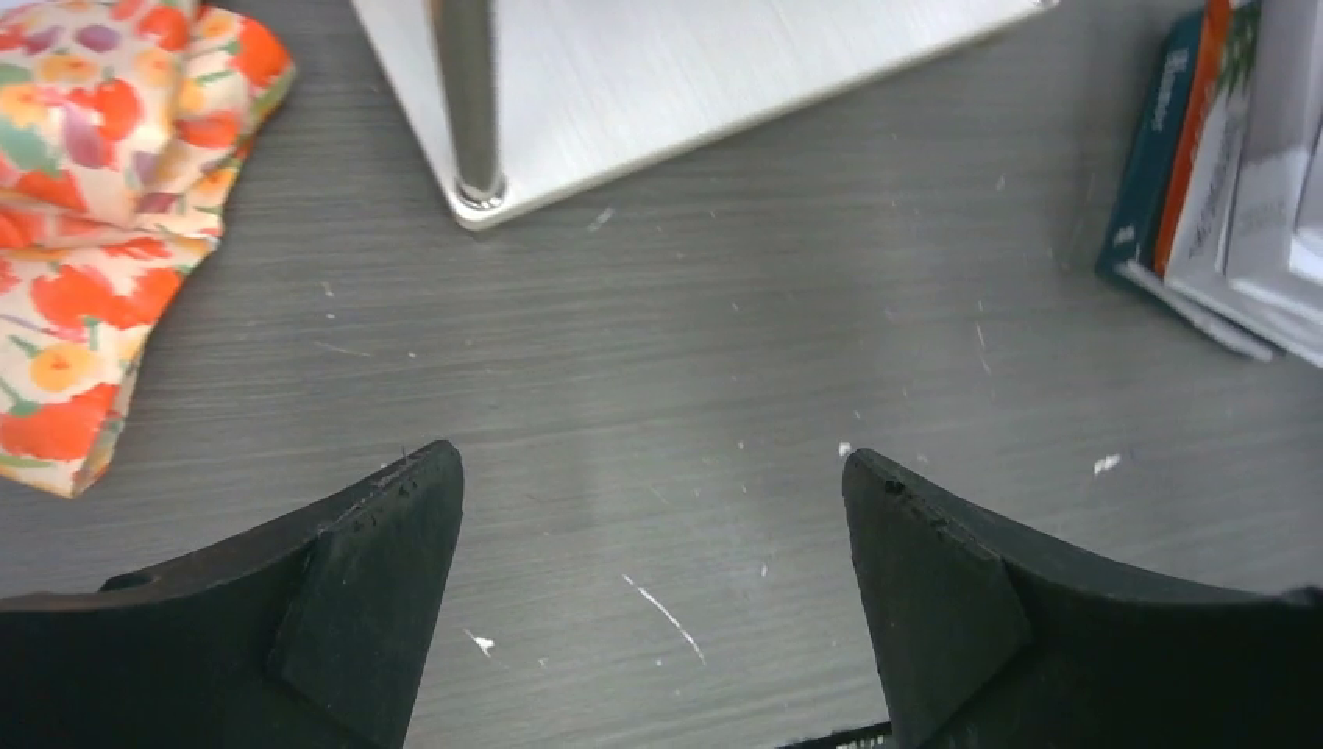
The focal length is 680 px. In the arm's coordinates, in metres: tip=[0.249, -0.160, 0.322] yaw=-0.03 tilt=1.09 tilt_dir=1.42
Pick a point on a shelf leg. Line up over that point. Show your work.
Shelf leg: pixel (465, 110)
Going straight down, the gripper lands at: (545, 499)
Gap right in the image: about -0.055 m
Gap up in the image: about 0.166 m
Image right, in the arm's axes = (cos(yaw), sin(yaw)) = (cos(-0.03), sin(-0.03)) = (1.000, -0.030)
Image up, in the arm's axes = (-sin(yaw), cos(yaw)) = (0.030, 1.000)
Move = gap right * image right + gap up * image up = -0.055 * (1.000, -0.030) + 0.166 * (0.030, 1.000) = (-0.050, 0.168) m
New position = tip + move = (0.249, -0.160) + (-0.050, 0.168) = (0.199, 0.008) m
Distance to move = sqrt((-0.050)^2 + 0.168^2) = 0.175 m
Lined up to begin with (within 0.02 m)? 0.175 >= 0.02, so no
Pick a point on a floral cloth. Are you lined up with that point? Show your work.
Floral cloth: pixel (109, 203)
Going straight down, the gripper lands at: (545, 499)
Gap right in the image: about -0.248 m
Gap up in the image: about 0.156 m
Image right, in the arm's axes = (cos(yaw), sin(yaw)) = (cos(-0.03), sin(-0.03)) = (1.000, -0.030)
Image up, in the arm's axes = (-sin(yaw), cos(yaw)) = (0.030, 1.000)
Move = gap right * image right + gap up * image up = -0.248 * (1.000, -0.030) + 0.156 * (0.030, 1.000) = (-0.243, 0.163) m
New position = tip + move = (0.249, -0.160) + (-0.243, 0.163) = (0.006, 0.003) m
Distance to move = sqrt((-0.243)^2 + 0.163^2) = 0.293 m
Lined up (within 0.02 m)? 0.293 >= 0.02, so no
